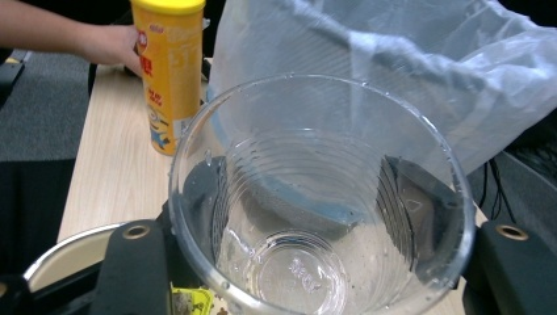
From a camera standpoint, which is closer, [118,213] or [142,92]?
[118,213]

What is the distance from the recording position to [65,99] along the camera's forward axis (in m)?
1.22

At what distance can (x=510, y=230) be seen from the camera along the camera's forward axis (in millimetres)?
69

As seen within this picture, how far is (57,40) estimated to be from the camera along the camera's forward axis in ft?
1.33

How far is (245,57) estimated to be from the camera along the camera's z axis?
0.20 meters

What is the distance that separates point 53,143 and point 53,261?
1.16 m

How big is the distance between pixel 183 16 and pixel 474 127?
249 mm

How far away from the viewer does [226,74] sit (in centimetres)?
22.8

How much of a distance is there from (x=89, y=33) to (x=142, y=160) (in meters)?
0.21

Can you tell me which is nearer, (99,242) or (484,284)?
(484,284)

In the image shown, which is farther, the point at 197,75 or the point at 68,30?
the point at 68,30

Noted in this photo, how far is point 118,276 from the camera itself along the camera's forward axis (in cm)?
5.5

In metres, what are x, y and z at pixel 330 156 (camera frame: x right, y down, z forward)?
(0.028, 0.000, 0.154)

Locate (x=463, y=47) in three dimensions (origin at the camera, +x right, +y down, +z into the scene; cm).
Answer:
(18.0, -10.6, 27.5)

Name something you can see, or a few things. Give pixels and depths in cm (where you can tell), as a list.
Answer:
- clear cup (322, 197)
- bin liner (421, 66): 13.8 cm

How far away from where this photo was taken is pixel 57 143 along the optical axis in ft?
3.55

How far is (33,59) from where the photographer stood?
1329 millimetres

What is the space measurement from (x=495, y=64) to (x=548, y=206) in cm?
201.4
